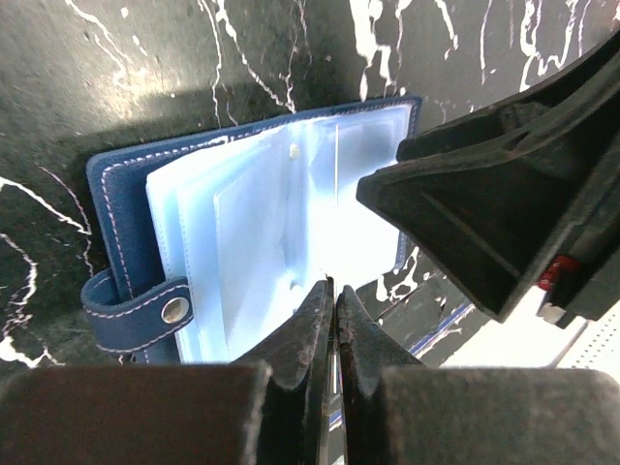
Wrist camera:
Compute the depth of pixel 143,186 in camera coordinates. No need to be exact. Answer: 13 cm
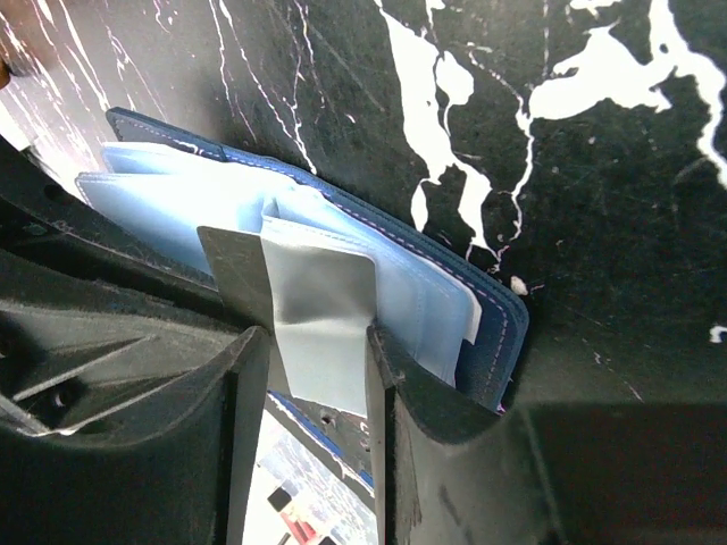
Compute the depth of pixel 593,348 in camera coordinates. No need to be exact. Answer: 10 cm
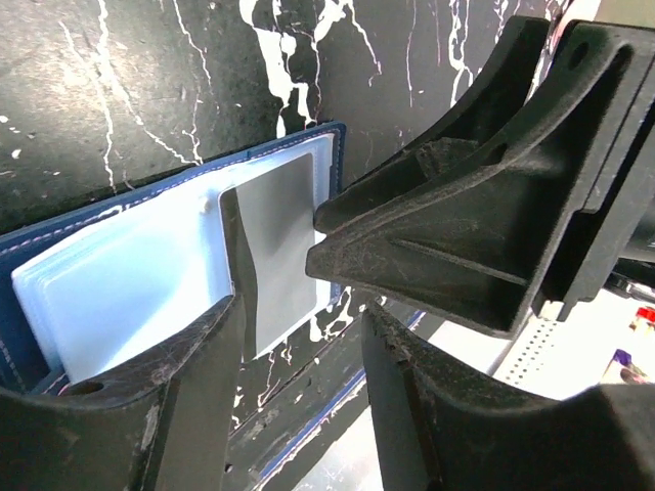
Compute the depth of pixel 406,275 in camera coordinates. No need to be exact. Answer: 17 cm
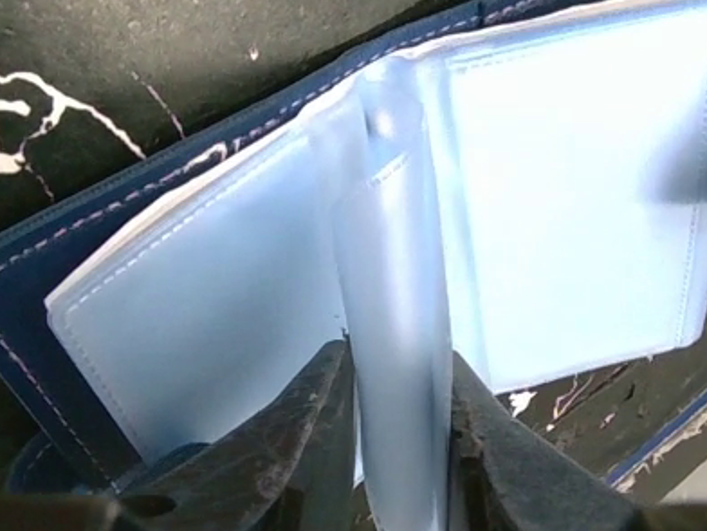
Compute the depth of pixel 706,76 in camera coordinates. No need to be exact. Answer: 14 cm
